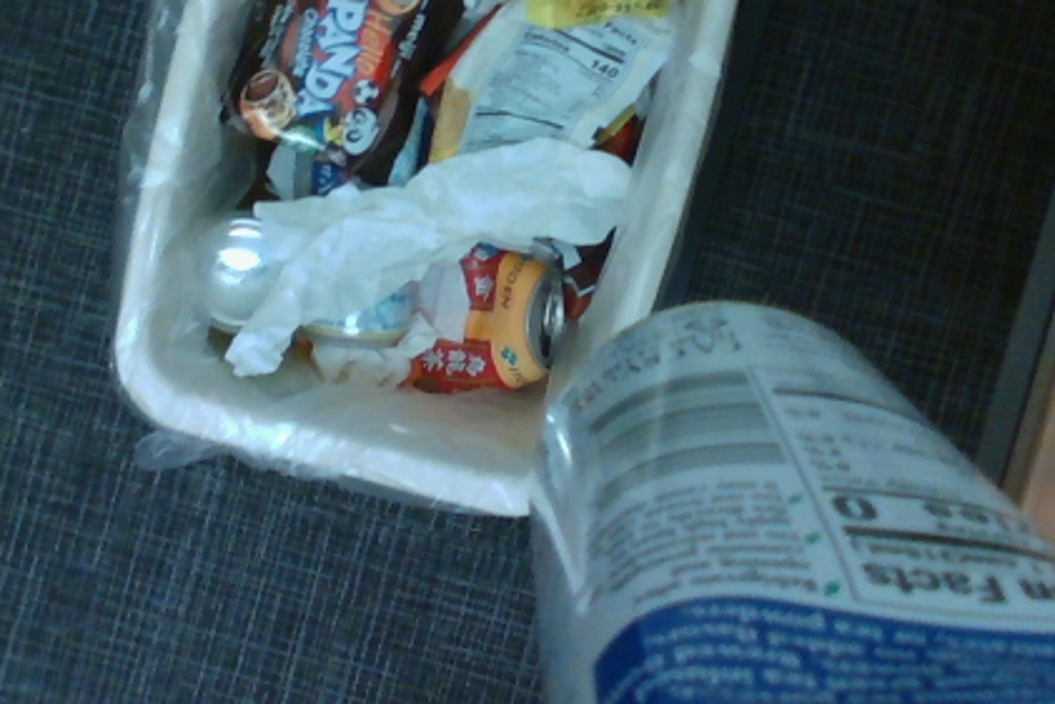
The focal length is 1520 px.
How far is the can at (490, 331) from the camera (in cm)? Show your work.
True size ≈ 6.7 cm
Edges: (480, 386), (505, 250)
Apparent size = √((505 - 480)² + (386 - 250)²) = 138 px
Distance from the camera = focal length × true size / apparent size = 1520 × 6.7 / 138 = 73.8 cm
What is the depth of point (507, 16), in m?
0.642
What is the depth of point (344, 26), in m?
0.662
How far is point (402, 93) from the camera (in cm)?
67.5
